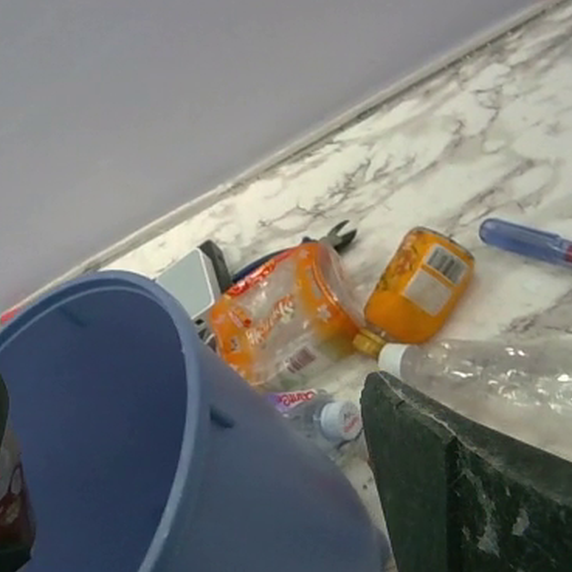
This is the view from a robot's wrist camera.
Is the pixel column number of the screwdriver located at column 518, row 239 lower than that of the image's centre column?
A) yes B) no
B
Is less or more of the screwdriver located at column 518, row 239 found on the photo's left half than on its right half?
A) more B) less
B
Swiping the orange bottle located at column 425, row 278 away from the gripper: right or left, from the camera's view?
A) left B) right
B
